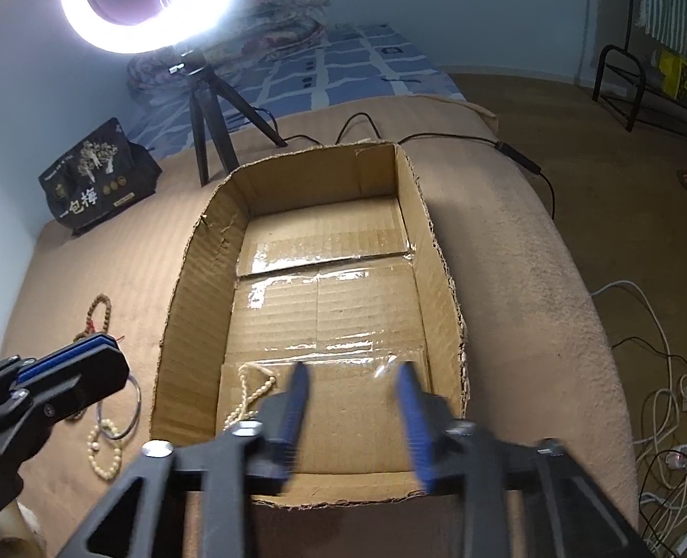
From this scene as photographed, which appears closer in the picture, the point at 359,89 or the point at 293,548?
the point at 293,548

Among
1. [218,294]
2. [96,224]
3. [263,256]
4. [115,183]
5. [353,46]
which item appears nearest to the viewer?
[218,294]

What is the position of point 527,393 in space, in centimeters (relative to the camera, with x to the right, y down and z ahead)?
(12.6, 7.8, 17.3)

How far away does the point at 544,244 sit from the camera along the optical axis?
9.45 inches

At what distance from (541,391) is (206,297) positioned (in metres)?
0.26

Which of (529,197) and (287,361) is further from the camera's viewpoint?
(529,197)

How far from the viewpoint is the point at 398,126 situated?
382 millimetres

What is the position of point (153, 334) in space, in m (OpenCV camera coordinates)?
(-0.191, 0.053, 0.261)

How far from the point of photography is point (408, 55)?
647mm

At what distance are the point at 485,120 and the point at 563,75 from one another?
159.6cm

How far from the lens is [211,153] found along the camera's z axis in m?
0.45

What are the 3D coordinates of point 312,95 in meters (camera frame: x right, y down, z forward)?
(-0.064, -0.368, 0.536)

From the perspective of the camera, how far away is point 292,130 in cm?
42.9

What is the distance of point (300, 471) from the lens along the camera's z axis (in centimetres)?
16.8

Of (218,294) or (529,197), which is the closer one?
(218,294)

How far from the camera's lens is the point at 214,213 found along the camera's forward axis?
0.833 feet

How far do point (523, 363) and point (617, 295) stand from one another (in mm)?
583

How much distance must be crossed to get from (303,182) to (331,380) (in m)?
0.18

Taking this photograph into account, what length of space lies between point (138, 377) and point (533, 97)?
1.67 m

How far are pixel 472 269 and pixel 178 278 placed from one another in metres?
0.23

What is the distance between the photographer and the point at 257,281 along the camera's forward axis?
261mm

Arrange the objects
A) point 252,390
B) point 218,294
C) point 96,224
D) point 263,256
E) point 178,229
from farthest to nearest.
point 96,224 > point 178,229 > point 263,256 > point 218,294 > point 252,390

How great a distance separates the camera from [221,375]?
0.22m
